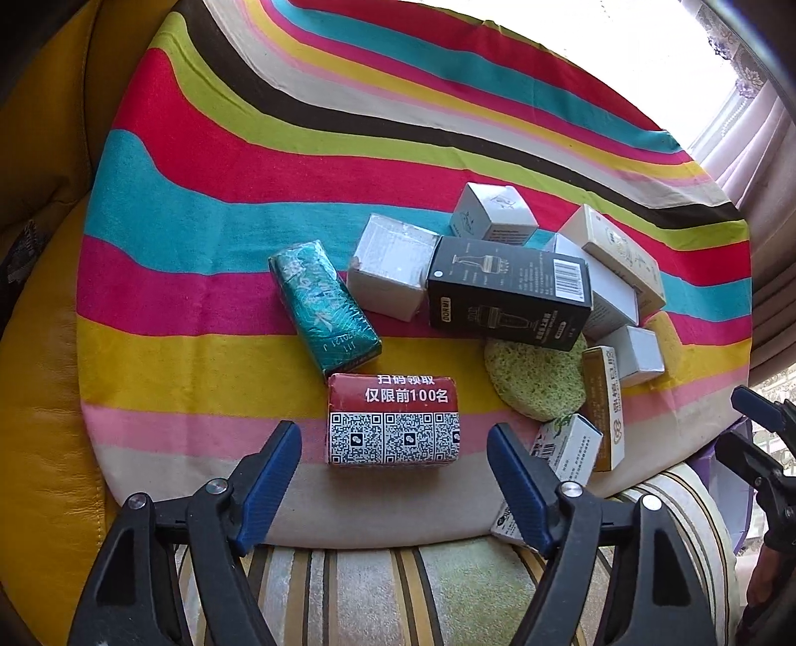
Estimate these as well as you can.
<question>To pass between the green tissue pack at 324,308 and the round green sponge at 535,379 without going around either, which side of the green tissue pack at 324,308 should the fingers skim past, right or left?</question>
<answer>Right.</answer>
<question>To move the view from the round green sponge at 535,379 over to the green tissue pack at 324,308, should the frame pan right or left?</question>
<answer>Left.</answer>
